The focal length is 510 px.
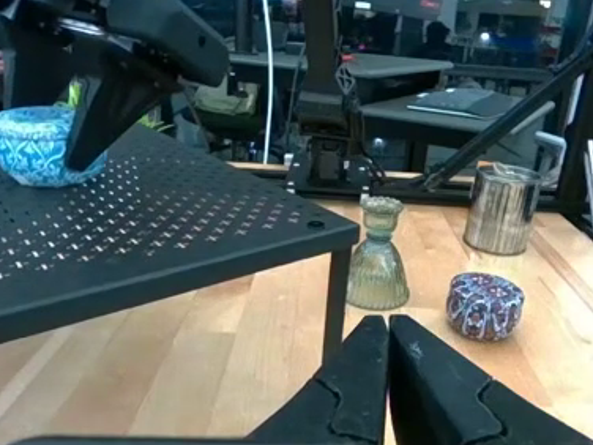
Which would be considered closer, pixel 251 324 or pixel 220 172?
pixel 220 172

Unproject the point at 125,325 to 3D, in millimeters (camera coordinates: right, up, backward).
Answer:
(-138, -84, -422)

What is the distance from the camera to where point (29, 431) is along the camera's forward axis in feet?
1.029

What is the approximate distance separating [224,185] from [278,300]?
168 mm

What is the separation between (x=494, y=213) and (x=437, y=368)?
545 millimetres

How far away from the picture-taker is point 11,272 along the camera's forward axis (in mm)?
210

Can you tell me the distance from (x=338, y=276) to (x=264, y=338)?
0.464 feet

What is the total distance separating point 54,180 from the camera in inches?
12.20

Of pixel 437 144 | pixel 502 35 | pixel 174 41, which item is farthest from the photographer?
pixel 502 35

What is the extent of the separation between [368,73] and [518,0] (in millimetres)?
2136

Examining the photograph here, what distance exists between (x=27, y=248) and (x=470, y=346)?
0.325 meters

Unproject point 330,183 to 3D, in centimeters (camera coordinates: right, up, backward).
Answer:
(5.1, 5.6, -75.0)

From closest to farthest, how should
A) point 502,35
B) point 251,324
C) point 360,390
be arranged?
point 360,390 < point 251,324 < point 502,35

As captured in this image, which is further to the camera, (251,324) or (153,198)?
(251,324)

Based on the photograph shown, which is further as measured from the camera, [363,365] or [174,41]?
[174,41]

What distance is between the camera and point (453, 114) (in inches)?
45.21

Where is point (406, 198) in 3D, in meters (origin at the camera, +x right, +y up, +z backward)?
(0.165, 0.036, -0.757)

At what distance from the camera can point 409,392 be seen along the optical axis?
79 millimetres

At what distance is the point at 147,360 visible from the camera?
1.246 feet

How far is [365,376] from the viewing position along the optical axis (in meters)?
0.074

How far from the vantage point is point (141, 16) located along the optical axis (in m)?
0.262

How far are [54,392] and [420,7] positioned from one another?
1.516 meters

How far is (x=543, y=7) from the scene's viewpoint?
2871mm
